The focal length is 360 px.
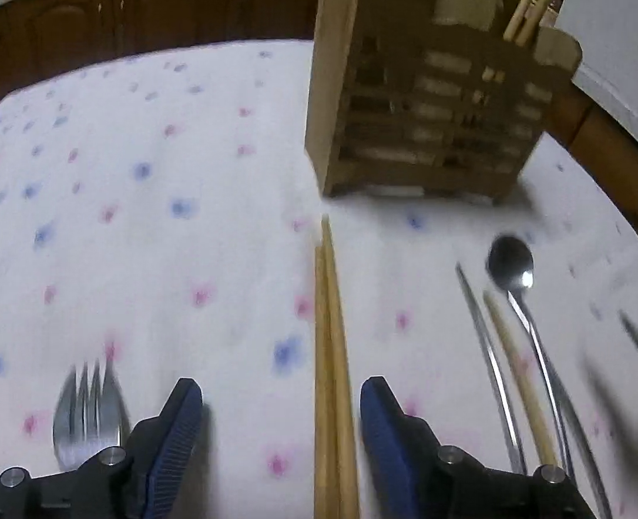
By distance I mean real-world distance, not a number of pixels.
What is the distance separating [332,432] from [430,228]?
0.499ft

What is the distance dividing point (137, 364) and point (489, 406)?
17.5 centimetres

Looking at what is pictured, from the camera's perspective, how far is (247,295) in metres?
0.184

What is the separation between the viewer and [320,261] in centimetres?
20.4

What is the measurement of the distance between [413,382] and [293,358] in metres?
0.060

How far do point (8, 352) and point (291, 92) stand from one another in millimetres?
310

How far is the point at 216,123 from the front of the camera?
27.7 centimetres

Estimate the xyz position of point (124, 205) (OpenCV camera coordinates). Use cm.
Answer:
(-11.9, -3.5, 20.8)

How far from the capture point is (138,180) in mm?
224

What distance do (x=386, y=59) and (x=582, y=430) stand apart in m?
0.238

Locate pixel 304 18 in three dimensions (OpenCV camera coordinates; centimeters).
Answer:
(-2.8, -81.1, 107.0)

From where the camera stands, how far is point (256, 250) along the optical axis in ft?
0.668

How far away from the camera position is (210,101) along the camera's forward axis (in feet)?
0.981

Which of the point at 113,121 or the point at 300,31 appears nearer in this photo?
the point at 113,121

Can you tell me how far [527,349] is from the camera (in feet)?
0.645

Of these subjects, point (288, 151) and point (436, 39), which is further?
point (288, 151)

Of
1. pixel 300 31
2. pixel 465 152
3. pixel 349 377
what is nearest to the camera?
pixel 349 377

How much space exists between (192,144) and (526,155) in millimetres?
251

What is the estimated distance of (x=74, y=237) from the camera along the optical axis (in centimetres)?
18.7

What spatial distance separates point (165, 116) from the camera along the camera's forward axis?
0.277m

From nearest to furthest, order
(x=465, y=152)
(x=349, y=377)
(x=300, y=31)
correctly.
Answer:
(x=349, y=377) → (x=465, y=152) → (x=300, y=31)

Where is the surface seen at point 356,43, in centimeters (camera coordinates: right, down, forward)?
(2.1, -10.6, 16.2)

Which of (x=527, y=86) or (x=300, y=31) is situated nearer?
(x=527, y=86)
